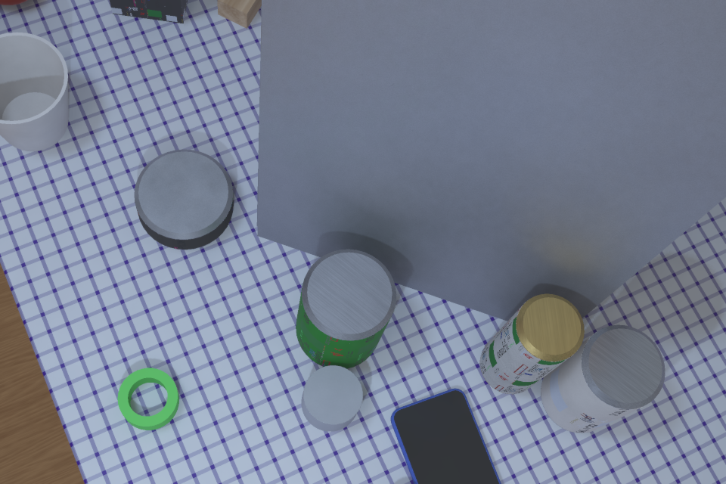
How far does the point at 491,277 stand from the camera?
2.621 feet

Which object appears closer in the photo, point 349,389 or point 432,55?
point 432,55

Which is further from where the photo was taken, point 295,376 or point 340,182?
point 295,376

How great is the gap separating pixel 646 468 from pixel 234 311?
0.382 m

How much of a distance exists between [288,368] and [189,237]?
14.1 centimetres

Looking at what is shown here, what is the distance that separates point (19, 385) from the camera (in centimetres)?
158.3

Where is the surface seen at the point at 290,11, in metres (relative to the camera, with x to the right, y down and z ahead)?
(-0.040, -0.126, 0.539)

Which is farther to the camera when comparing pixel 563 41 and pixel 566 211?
pixel 566 211

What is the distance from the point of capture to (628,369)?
0.751 meters

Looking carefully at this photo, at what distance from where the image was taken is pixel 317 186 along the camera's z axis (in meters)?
0.743

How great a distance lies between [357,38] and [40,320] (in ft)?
1.440

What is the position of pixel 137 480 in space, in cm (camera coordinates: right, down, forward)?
(-18.4, 19.4, 80.2)

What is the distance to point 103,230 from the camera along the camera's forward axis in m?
0.871

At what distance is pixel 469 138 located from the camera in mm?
605

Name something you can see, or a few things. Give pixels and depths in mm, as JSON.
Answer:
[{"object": "cup", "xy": [32, 91], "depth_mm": 904}]

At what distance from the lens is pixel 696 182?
0.568 meters

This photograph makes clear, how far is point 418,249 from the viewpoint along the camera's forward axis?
0.795 metres

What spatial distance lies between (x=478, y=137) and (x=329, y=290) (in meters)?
0.212
